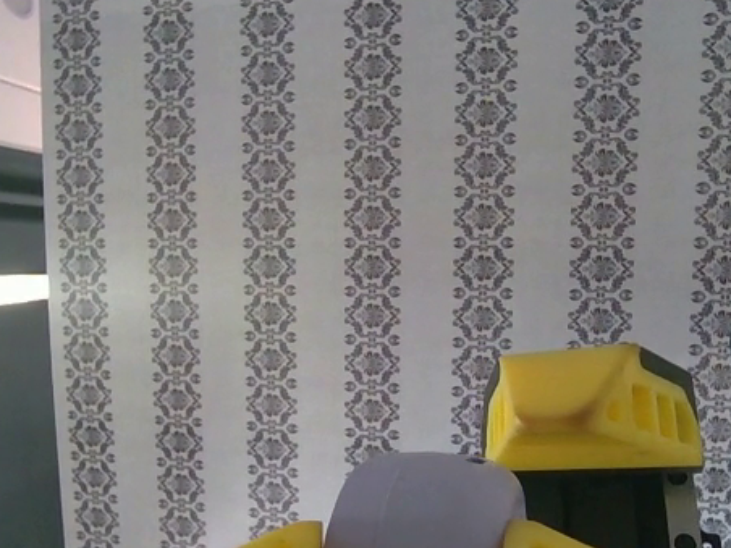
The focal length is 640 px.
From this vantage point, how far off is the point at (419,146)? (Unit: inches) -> 30.3 inches
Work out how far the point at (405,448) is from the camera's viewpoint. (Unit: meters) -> 0.782 meters
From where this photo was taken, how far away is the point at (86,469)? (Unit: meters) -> 0.892 meters
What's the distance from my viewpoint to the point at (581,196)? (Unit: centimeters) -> 72.5 centimeters
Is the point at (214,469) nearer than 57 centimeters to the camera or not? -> No
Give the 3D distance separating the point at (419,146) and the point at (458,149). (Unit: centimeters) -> 4.7 centimeters
